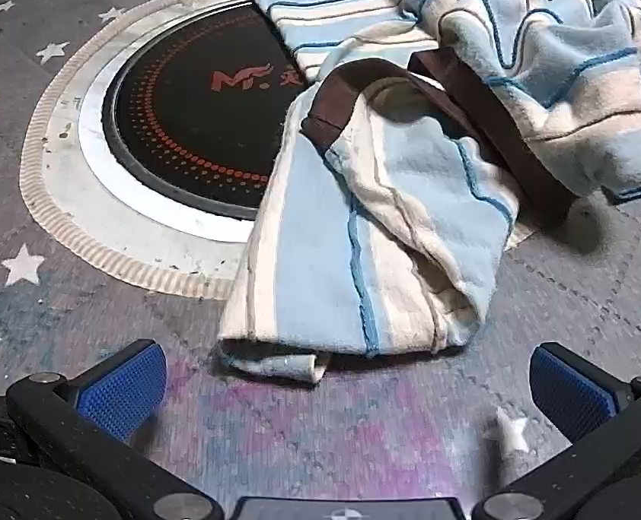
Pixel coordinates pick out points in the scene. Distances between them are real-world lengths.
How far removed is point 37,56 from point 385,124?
0.257m

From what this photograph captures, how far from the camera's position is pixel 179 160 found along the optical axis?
26.5 centimetres

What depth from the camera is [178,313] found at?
203 mm

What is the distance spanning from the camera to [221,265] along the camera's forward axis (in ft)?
0.714

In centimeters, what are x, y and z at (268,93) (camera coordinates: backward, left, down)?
(-30.0, 2.9, -9.0)

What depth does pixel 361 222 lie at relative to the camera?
22.4 centimetres

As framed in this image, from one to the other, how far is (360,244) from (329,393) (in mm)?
61

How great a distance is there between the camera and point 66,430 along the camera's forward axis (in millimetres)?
81

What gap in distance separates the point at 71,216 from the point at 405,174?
0.484 feet

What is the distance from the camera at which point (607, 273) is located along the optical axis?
211 millimetres

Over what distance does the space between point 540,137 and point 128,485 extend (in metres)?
0.190

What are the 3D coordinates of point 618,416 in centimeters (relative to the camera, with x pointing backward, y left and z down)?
(-8.2, -4.8, 2.7)

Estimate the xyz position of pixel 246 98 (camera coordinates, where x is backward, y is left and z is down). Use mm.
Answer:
(-297, 41, -87)

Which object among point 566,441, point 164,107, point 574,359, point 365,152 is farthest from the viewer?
point 164,107

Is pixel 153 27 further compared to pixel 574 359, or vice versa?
pixel 153 27

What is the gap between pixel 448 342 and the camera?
0.618ft

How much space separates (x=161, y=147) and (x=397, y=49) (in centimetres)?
15.2

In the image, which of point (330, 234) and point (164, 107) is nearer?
point (330, 234)

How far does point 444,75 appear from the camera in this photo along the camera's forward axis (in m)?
0.251

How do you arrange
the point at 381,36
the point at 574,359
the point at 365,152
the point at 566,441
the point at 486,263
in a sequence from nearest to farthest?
1. the point at 574,359
2. the point at 566,441
3. the point at 486,263
4. the point at 365,152
5. the point at 381,36

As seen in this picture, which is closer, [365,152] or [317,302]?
[317,302]

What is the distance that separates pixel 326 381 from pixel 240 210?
0.089m

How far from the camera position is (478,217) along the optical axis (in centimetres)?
21.9
